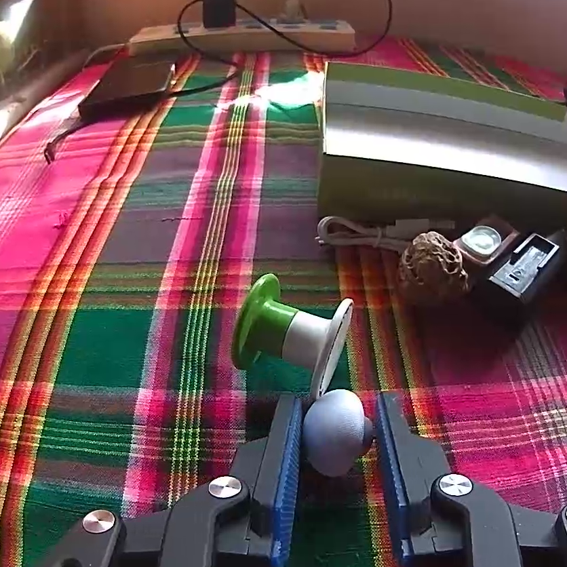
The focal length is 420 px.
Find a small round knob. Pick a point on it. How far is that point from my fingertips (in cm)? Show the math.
Where the fingertips would meet: at (335, 408), depth ≈ 13.1 cm
Small round knob: at (335, 439), depth ≈ 10.8 cm
Forward = object depth - fingertip depth = 10.8 - 13.1 = -2.3 cm
Right of the fingertips ≈ 0.0 cm
Down from the fingertips ≈ 0.3 cm
Distance = √(forward² + right² + down²) = √((-2.3)² + 0.0² + 0.3²) = 2.3 cm
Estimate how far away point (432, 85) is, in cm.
27.9
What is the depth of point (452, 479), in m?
0.079
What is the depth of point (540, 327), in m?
0.171
